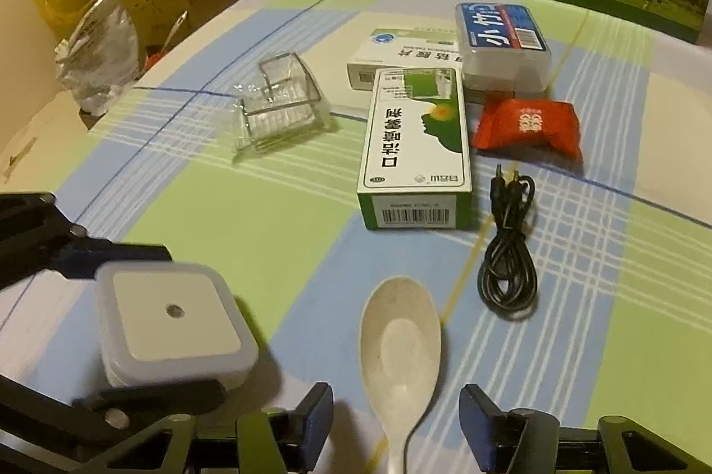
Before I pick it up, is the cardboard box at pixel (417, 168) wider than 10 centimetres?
no
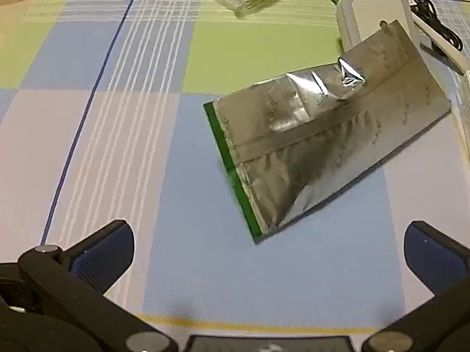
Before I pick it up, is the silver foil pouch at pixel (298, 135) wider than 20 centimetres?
no
